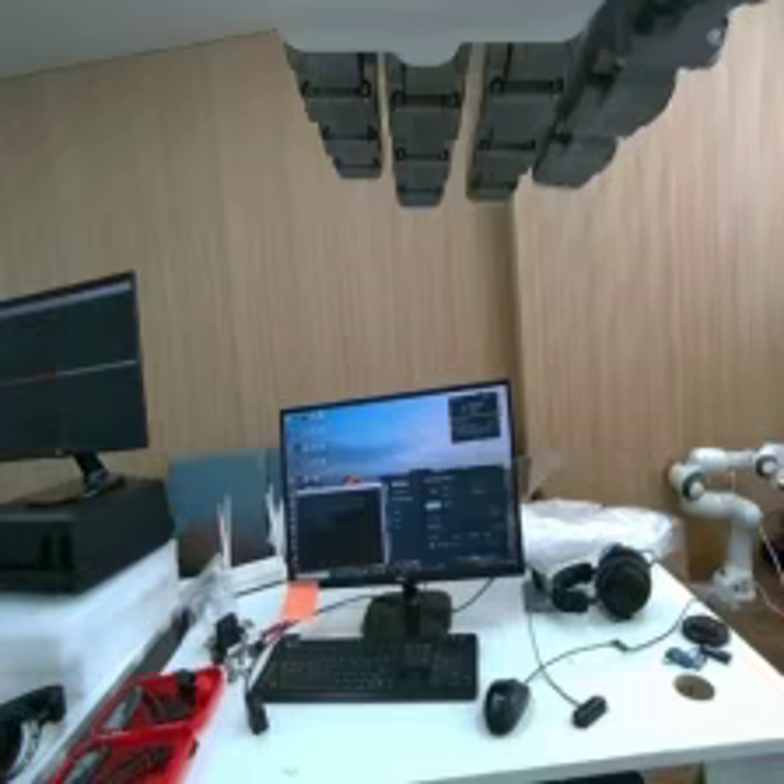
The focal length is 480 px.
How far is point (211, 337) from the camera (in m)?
2.82
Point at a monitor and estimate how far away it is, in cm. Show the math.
Pixel: (421, 484)
Endpoints: (284, 494), (517, 478)
Span in pixels = sqrt((517 - 284)^2 + (494 - 478)^2) = 234 px
Actual span ≈ 54.2 cm
Depth = focal length * actual span / span in pixels = 480 * 54.2 / 234 = 111.2 cm
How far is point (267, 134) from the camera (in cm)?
271.7
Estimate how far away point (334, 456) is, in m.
1.12
